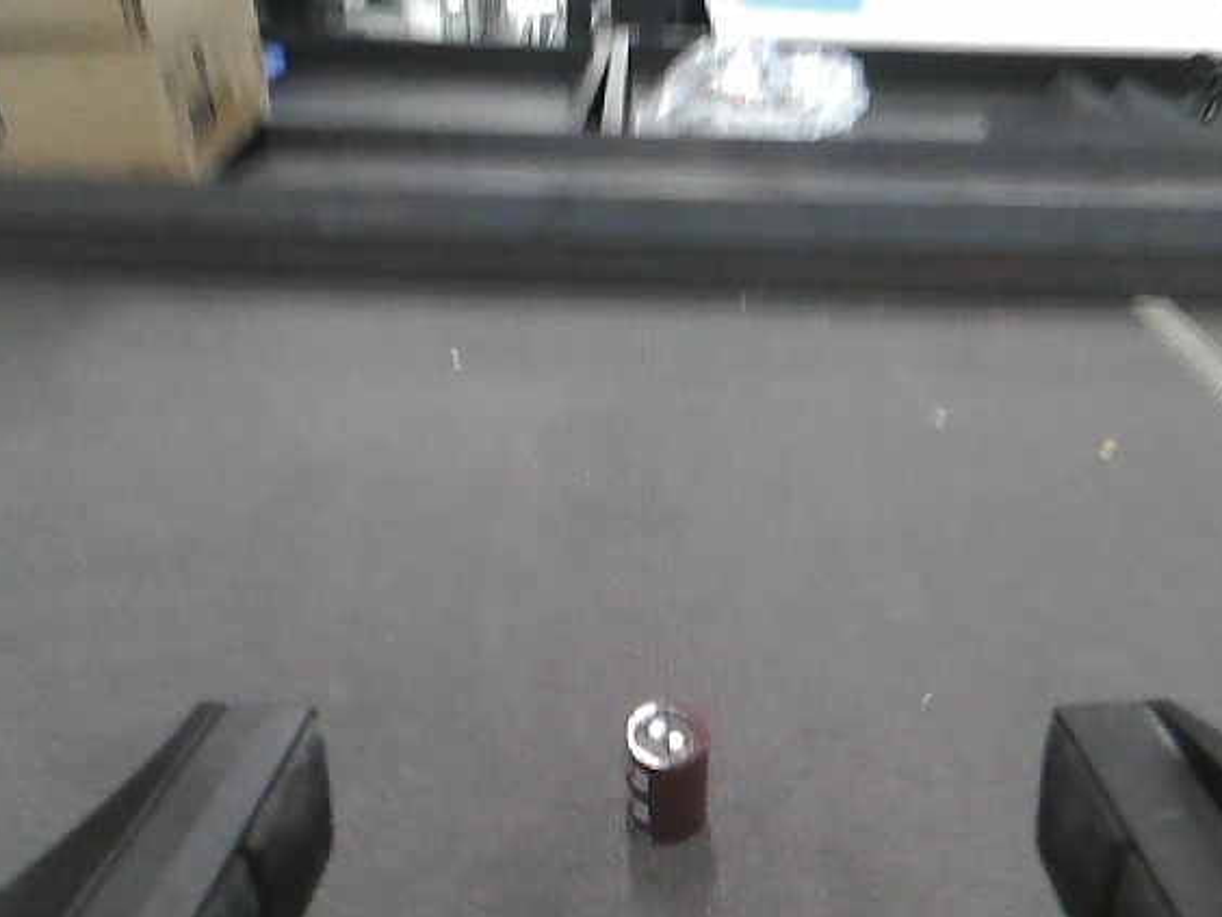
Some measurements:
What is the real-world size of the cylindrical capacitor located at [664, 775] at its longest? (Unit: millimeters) roughly 52 millimeters
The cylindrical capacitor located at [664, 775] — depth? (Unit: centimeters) roughly 38.5 centimeters
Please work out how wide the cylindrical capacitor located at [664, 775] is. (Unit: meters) roughly 0.030 meters
